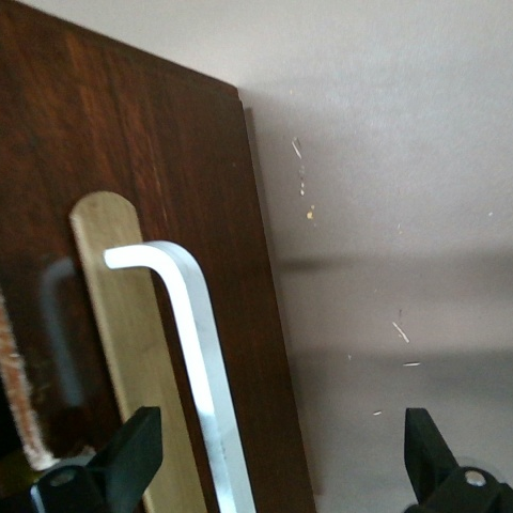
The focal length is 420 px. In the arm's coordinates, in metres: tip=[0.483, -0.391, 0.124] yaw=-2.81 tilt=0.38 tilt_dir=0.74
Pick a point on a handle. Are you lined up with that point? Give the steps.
Handle: pixel (196, 342)
Spot straight below the gripper: (361, 306)
Error right in the image ≈ -0.022 m
Error up in the image ≈ 0.038 m (measured in the arm's xy plane; from this camera angle, the point appears below the landing spot)
Image right, in the arm's axes = (cos(yaw), sin(yaw)) = (cos(-2.81), sin(-2.81)) = (-0.946, -0.326)
Image up, in the arm's axes = (-sin(yaw), cos(yaw)) = (0.326, -0.946)
Move = error right × image right + error up × image up = -0.022 × (-0.946, -0.326) + 0.038 × (0.326, -0.946) = (0.033, -0.029) m
New position = tip + move = (0.483, -0.391) + (0.033, -0.029) = (0.516, -0.420) m
Length of the move = √(0.033² + (-0.029)²) = 0.044 m
Lined up (within 0.02 m)? 0.044 ≥ 0.02, so no
